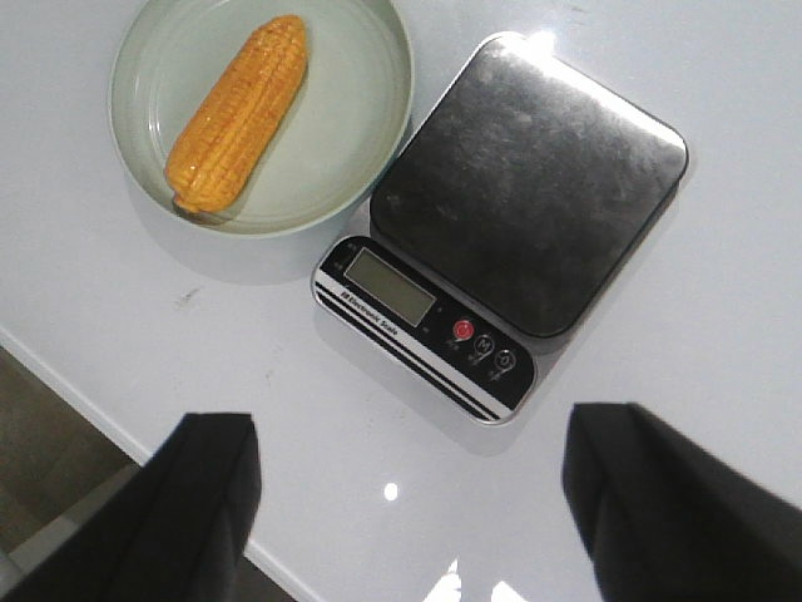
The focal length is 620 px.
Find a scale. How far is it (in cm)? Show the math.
Pixel: (489, 238)
Edges: (402, 362), (599, 84)
Apparent size = sqrt((599 - 402)^2 + (362 - 84)^2) = 341 px
True size ≈ 19.2 cm
Distance = focal length * true size / apparent size = 620 * 19.2 / 341 = 34.9 cm
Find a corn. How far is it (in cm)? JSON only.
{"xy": [216, 153], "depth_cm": 36.7}
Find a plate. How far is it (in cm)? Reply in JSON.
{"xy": [341, 132], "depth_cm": 39.9}
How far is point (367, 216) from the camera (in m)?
0.370
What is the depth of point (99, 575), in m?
0.071
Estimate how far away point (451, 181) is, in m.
0.353
